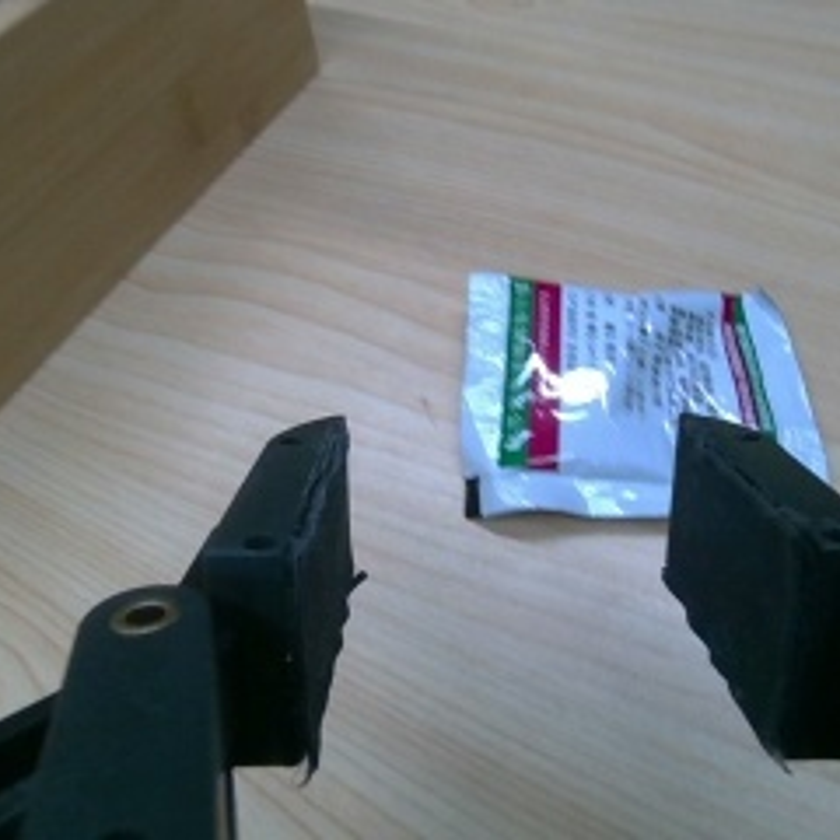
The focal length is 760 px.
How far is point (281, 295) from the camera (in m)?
0.221
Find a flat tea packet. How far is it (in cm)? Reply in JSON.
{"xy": [631, 393], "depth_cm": 17.9}
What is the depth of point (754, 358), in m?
0.188
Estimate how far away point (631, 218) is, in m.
0.229
